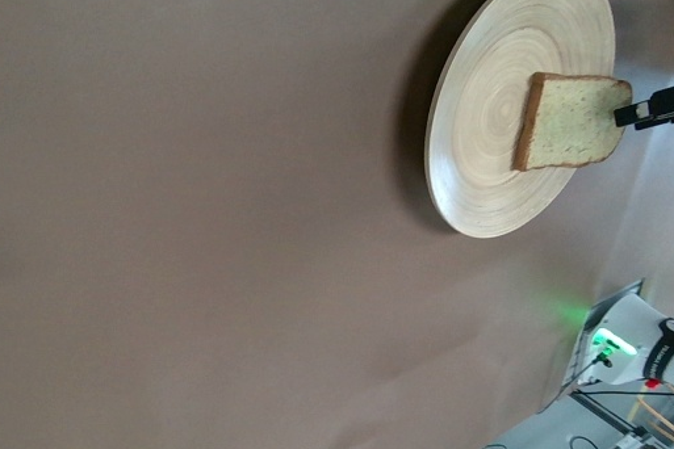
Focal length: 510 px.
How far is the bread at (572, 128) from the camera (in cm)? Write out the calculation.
Actual span ≈ 11.8 cm
Edges: (570, 166), (575, 76)
Span in pixels = √((575 − 570)² + (166 − 76)²) = 90 px
Distance = focal length × actual span ÷ span in pixels = 510 × 11.8 ÷ 90 = 66.9 cm
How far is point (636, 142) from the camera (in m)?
0.81
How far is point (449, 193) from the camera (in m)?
0.59
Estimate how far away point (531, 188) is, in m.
0.69
